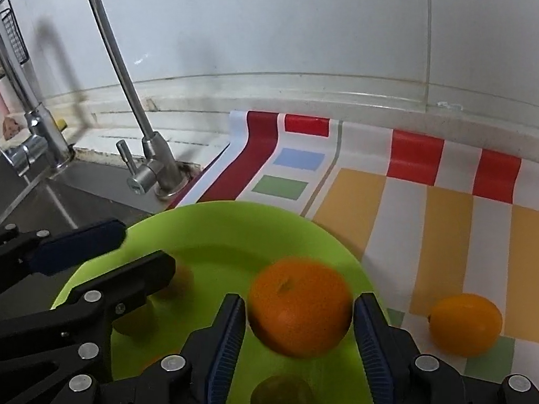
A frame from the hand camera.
The distance separating the yellow-orange fruit at (465, 323) and the mat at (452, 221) is roughly four inches.
The distance from the camera to the green fruit at (282, 403) is five inches.
The distance between the lens and the large orange is four inches.
The mat sits eight inches from the camera.
From the lens, the yellow-orange fruit at (465, 323) is about five inches away.
